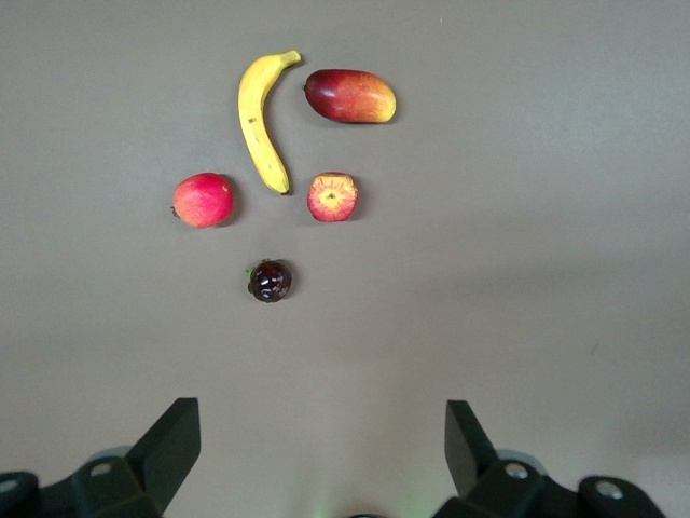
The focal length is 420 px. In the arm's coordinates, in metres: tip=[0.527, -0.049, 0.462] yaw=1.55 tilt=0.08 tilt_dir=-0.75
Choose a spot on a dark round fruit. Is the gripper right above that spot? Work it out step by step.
Dark round fruit: pixel (272, 277)
Where the gripper would land: (358, 258)
Offset right in the picture ≈ -0.120 m
Offset up in the picture ≈ -0.018 m
Picture right, in the arm's axes = (cos(yaw), sin(yaw)) = (cos(1.55), sin(1.55)) = (0.021, 1.000)
Picture up, in the arm's axes = (-sin(yaw), cos(yaw)) = (-1.000, 0.021)
Move = offset right × picture right + offset up × picture up = -0.120 × (0.021, 1.000) + (-0.018) × (-1.000, 0.021) = (0.015, -0.120) m
New position = tip + move = (0.527, -0.049) + (0.015, -0.120) = (0.542, -0.169) m
Distance to move = √(0.015² + (-0.120)²) = 0.121 m
Lined up (within 0.02 m)? 0.121 ≥ 0.02, so no
